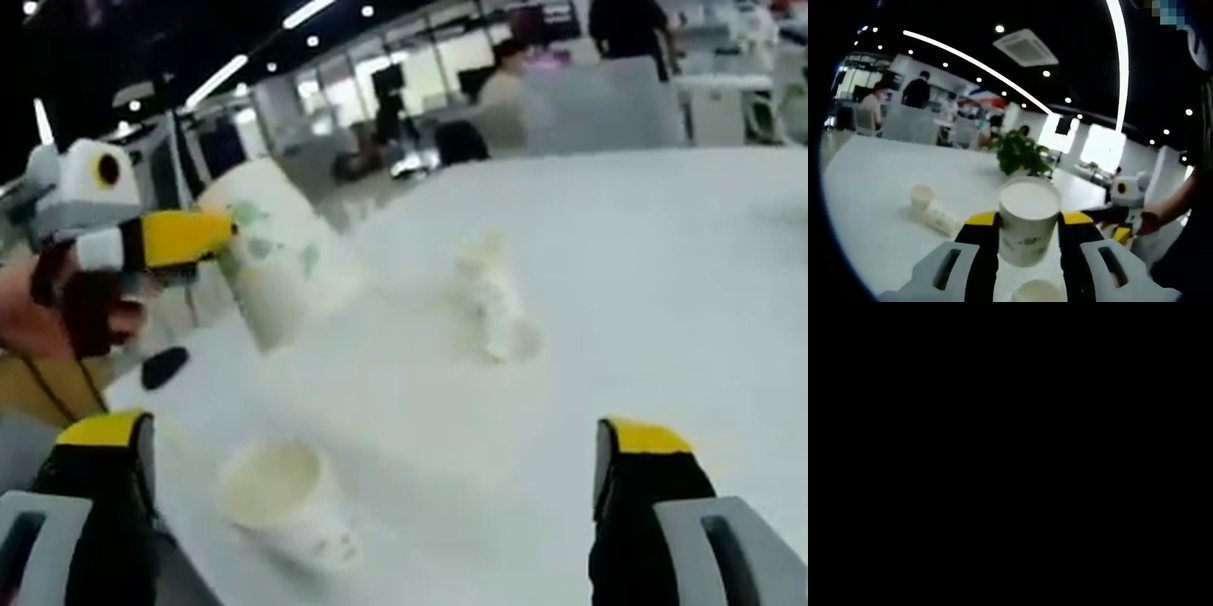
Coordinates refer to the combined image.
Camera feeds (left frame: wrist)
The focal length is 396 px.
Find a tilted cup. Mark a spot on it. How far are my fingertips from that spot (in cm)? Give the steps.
Where the fingertips would meet: at (403, 408), depth ≈ 12.8 cm
Tilted cup: at (280, 273), depth ≈ 18.3 cm
Ahead = object depth − fingertip depth = 18.3 − 12.8 = 5.5 cm
Right of the fingertips ≈ -5.4 cm
Down from the fingertips ≈ -4.3 cm
Straight-line distance = √(ahead² + right² + down²) = √(5.5² + (-5.4)² + (-4.3)²) = 8.8 cm
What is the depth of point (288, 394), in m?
0.432
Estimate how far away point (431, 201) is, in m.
1.011
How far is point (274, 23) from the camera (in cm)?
456.8
